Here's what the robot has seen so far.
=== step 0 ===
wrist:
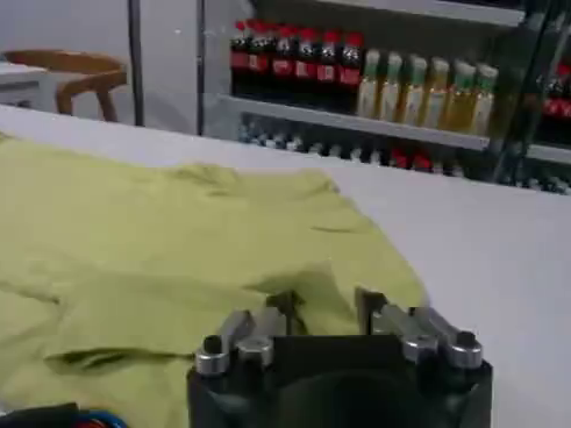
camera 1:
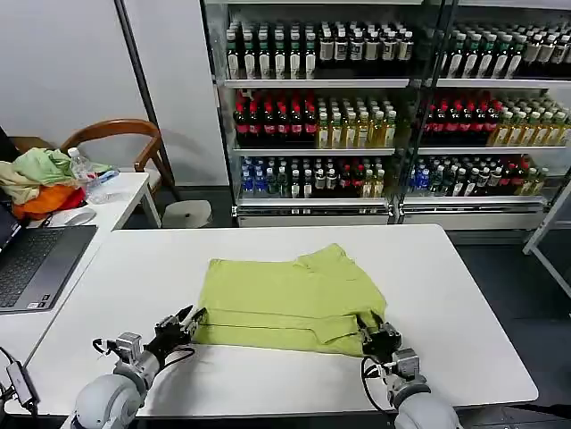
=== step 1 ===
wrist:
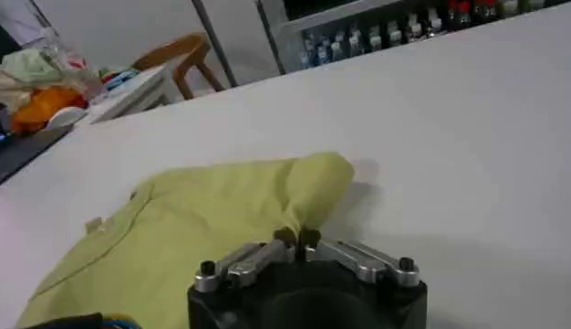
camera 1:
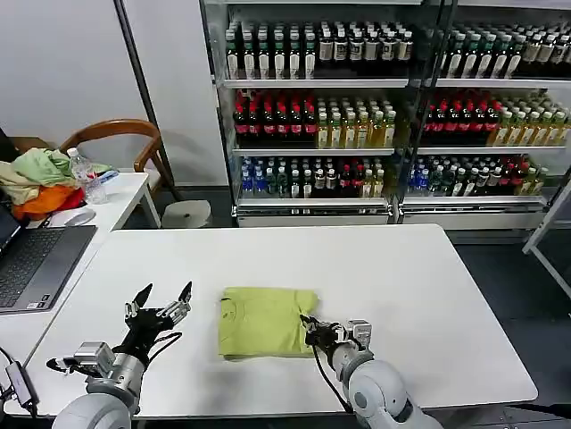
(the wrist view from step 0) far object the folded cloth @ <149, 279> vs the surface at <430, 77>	the surface at <430, 77>
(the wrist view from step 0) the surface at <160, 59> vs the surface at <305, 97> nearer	the surface at <305, 97>
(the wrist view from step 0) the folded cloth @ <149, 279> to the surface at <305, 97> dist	1.141 meters
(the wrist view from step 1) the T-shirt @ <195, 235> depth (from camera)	0.280 meters
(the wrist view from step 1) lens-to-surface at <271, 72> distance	1.990 meters
